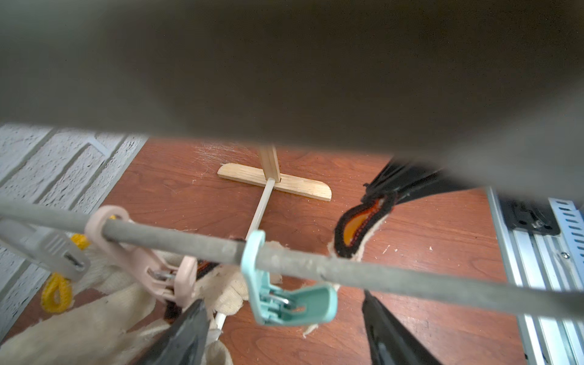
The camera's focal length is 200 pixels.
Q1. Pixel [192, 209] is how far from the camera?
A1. about 38.4 cm

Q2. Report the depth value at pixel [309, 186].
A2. about 38.3 cm

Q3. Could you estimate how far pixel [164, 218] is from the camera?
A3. about 37.8 cm

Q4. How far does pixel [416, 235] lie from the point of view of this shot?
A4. about 34.3 cm

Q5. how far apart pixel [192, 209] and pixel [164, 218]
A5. about 5.2 cm

